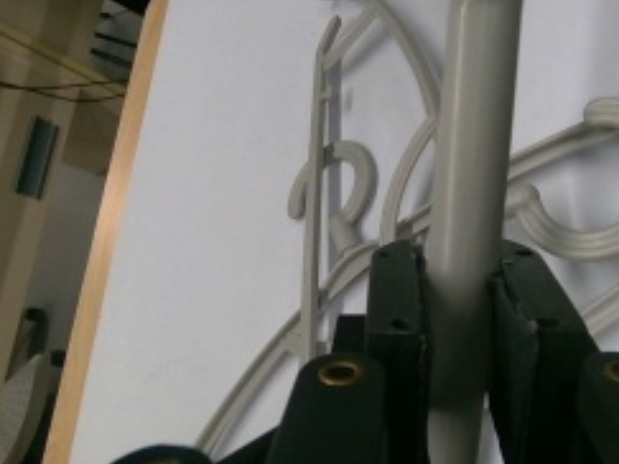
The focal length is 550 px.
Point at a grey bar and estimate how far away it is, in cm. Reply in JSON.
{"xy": [477, 103], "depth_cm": 9.3}
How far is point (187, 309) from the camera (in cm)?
38.5
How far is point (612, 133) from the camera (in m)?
0.222
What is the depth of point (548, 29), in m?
0.264
